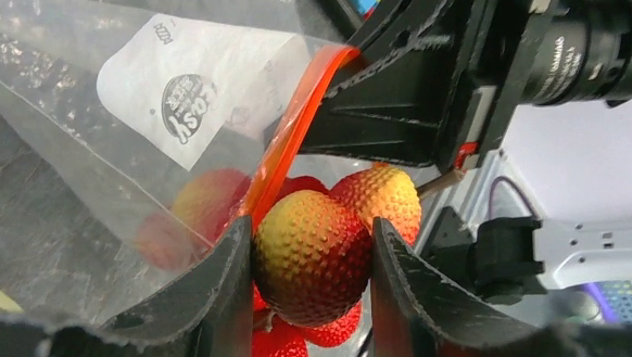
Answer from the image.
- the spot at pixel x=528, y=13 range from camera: 17 cm
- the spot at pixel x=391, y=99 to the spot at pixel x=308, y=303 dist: 12 cm
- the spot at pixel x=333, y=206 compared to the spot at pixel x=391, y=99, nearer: The spot at pixel x=333, y=206
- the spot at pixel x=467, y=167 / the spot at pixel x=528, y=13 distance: 7 cm
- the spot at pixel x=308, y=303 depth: 12 cm
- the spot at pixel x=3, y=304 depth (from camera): 24 cm
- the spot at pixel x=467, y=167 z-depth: 22 cm
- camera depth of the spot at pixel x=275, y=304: 13 cm
